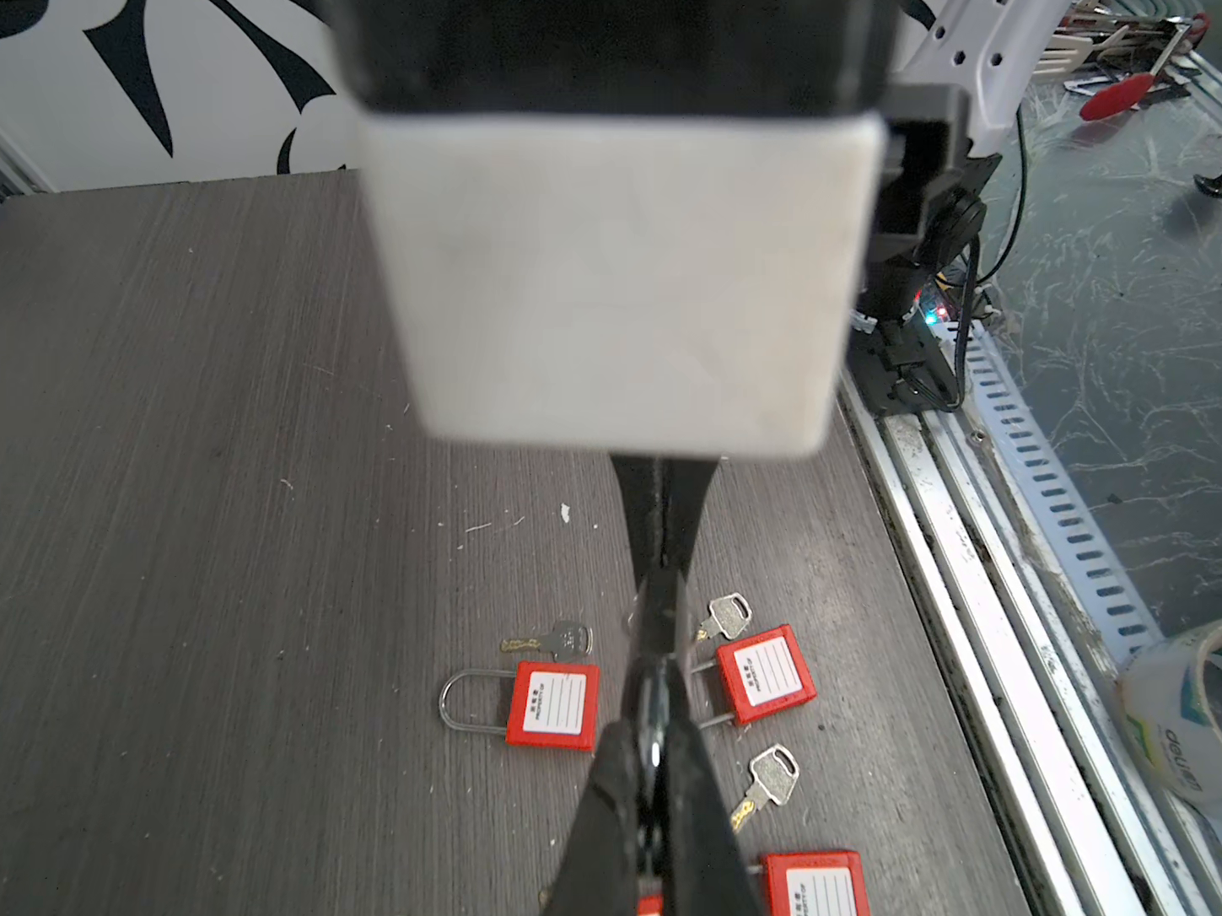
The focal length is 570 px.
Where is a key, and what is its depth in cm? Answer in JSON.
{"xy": [567, 641], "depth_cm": 33.5}
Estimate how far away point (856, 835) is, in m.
0.29
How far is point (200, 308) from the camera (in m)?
0.46
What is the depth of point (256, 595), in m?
0.35
